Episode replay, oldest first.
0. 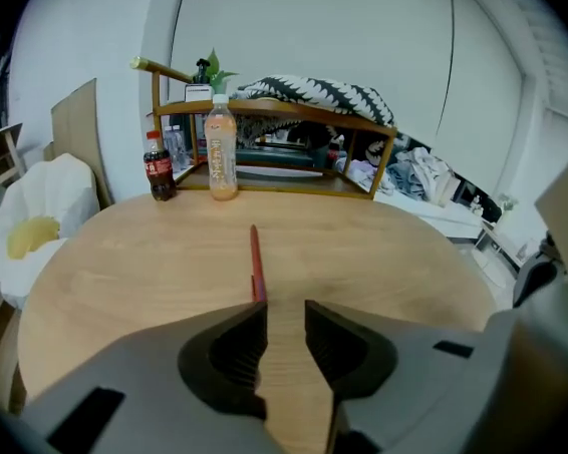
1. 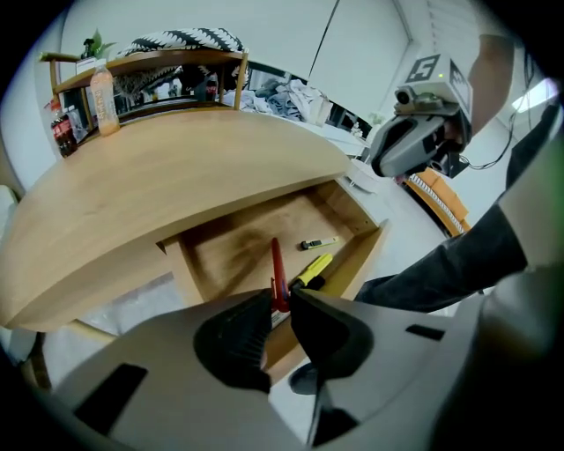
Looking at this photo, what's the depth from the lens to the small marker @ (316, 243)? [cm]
roughly 25.5 cm

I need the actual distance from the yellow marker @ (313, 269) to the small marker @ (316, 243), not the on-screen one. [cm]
roughly 5.8 cm

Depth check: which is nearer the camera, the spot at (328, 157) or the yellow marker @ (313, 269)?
the yellow marker @ (313, 269)

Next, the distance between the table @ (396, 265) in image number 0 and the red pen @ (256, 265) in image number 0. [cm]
roughly 23.5 cm

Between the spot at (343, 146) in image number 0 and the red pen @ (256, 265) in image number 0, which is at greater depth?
the spot at (343, 146) in image number 0

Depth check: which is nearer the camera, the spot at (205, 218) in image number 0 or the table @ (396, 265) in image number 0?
the table @ (396, 265) in image number 0

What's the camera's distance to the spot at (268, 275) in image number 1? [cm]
roughly 19.7 cm

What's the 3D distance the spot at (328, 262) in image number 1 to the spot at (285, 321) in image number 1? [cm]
roughly 12.7 cm

